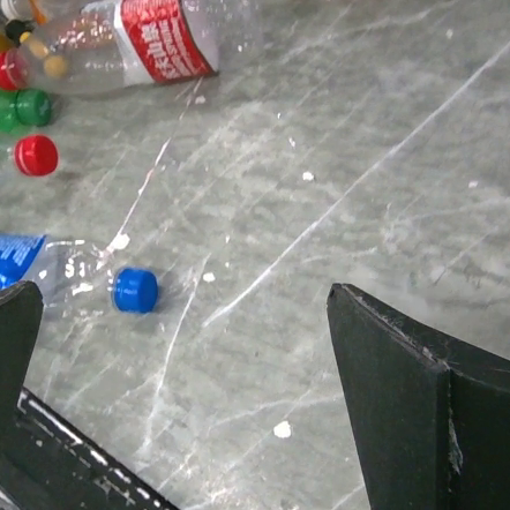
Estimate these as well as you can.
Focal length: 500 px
Which half, top or bottom, does the red cap seen at column 36, row 152 occupy after the frame is given a three-quarter turn clockwise? Answer: Bottom
If the red cap seen at column 36, row 152 were pushed to the right in the image, would it end up nearer the photo's centre? Answer: Yes
